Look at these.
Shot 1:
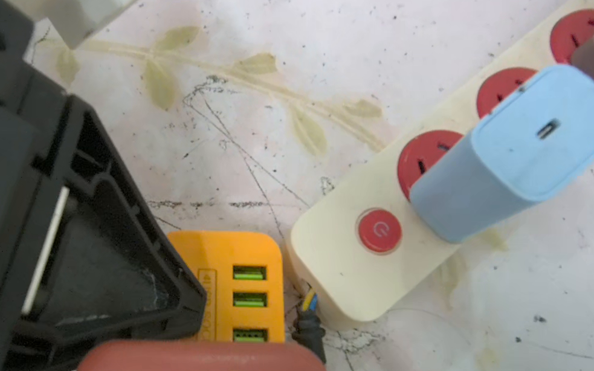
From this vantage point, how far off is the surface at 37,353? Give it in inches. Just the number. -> 2.9
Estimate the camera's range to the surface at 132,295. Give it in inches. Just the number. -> 4.3
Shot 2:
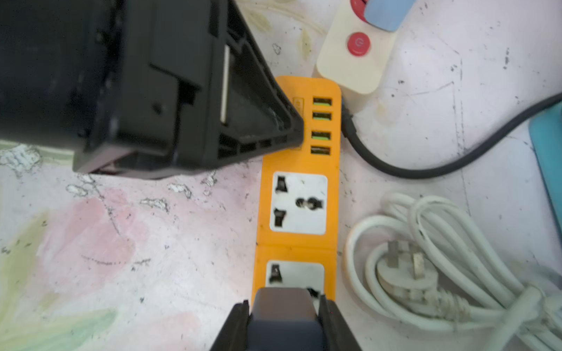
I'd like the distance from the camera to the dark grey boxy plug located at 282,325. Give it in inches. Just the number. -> 3.2
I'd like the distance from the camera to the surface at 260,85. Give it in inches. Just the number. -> 4.6
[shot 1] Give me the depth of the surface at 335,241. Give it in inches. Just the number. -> 6.5
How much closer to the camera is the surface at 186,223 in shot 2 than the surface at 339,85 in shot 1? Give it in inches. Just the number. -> 2.4
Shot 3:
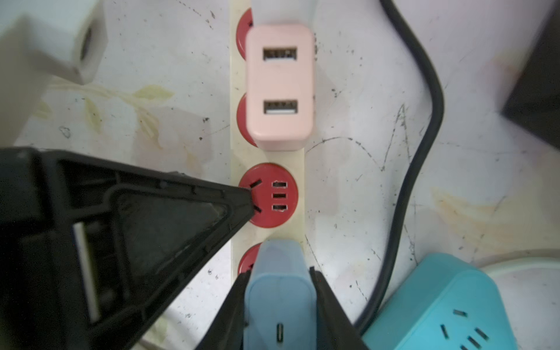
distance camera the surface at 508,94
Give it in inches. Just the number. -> 5.9
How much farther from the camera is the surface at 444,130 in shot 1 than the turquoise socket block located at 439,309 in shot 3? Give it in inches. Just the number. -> 2.9
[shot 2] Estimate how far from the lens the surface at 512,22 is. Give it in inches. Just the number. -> 8.3
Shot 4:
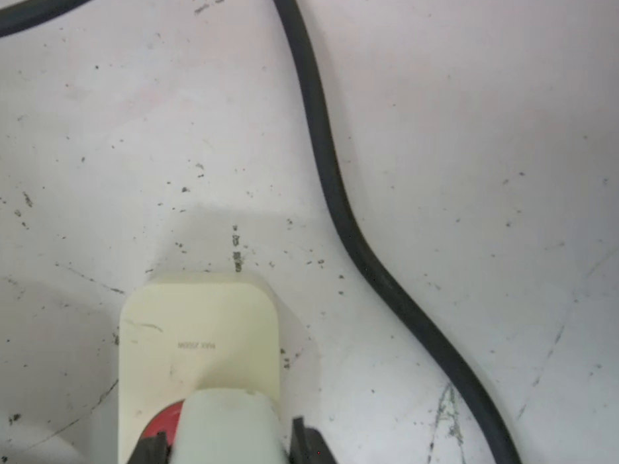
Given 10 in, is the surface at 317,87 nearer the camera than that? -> yes
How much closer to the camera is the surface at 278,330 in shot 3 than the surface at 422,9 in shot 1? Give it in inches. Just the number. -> 7.3
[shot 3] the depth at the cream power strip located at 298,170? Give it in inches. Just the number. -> 4.8
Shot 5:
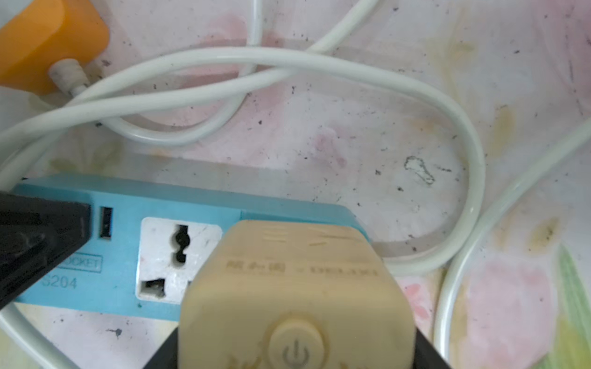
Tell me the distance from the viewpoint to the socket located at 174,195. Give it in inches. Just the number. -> 5.4
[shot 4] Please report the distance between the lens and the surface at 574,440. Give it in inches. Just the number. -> 6.3
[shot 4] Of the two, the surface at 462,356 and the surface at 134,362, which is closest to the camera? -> surface at 134,362
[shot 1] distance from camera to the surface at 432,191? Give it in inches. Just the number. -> 6.3
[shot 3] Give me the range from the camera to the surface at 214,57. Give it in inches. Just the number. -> 5.8
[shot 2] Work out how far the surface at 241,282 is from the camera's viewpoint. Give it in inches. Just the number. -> 6.4
